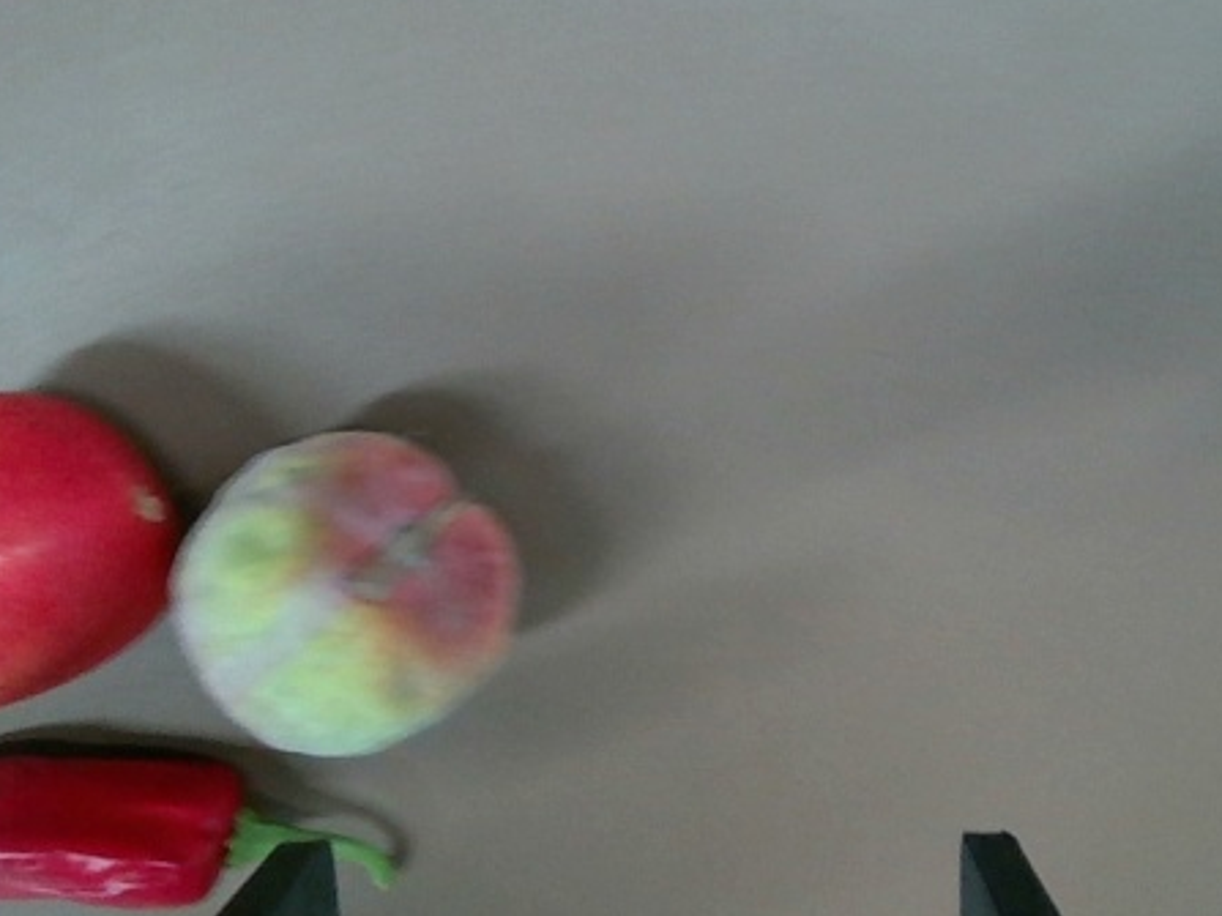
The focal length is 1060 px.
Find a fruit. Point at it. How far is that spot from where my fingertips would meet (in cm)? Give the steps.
Where the fingertips would meet: pixel (650, 857), depth: about 16.4 cm
Fruit: pixel (345, 591), depth: about 21.7 cm
Forward = object depth - fingertip depth = 21.7 - 16.4 = 5.3 cm
Right of the fingertips: about -6.6 cm
Down from the fingertips: about -3.5 cm
Straight-line distance = sqrt(forward^2 + right^2 + down^2) = sqrt(5.3^2 + (-6.6)^2 + (-3.5)^2) = 9.2 cm
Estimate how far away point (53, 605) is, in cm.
22.6
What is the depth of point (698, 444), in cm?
28.0
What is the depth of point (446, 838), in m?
0.325
